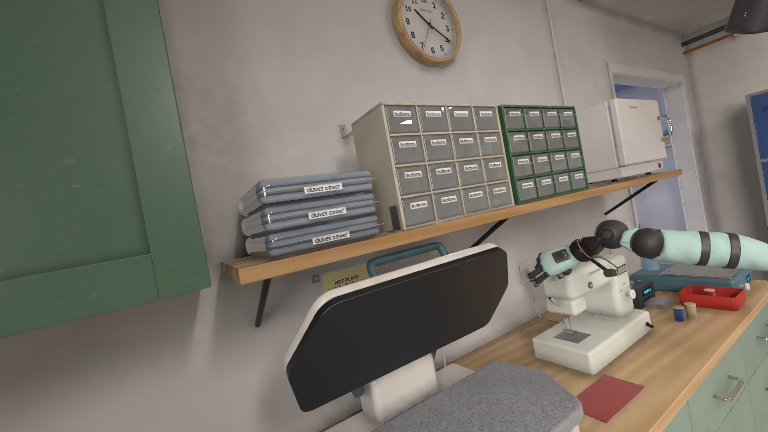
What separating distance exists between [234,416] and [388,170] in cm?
71.8

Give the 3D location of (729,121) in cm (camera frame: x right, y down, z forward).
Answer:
(267.9, -73.3, 256.2)

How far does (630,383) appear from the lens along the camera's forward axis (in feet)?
2.891

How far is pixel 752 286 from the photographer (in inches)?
53.22

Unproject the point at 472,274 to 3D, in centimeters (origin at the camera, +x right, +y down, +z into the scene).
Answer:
(21.0, 13.9, 78.3)

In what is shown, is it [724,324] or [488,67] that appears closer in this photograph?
[724,324]

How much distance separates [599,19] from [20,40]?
254.2cm

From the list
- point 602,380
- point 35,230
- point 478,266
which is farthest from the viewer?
point 602,380

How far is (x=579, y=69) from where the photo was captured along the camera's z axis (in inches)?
71.59

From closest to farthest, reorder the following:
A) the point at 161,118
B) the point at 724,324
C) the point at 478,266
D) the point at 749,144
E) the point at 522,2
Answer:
the point at 161,118
the point at 478,266
the point at 724,324
the point at 522,2
the point at 749,144

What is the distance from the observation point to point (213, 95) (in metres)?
0.861

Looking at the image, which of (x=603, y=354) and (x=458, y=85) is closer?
(x=603, y=354)

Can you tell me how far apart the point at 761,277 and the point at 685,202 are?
76.5 centimetres

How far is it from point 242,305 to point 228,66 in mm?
635

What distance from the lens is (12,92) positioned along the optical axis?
0.439 metres

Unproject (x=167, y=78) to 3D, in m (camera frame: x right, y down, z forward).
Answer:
(-0.344, -0.218, 0.525)

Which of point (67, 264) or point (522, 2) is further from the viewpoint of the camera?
point (522, 2)

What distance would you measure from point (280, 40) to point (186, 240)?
70.9 centimetres

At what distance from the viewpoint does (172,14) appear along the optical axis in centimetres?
82.8

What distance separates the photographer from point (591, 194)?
1128mm

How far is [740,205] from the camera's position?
2.585 m

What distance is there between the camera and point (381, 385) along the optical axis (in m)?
0.816

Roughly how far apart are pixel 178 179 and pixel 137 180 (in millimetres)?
52
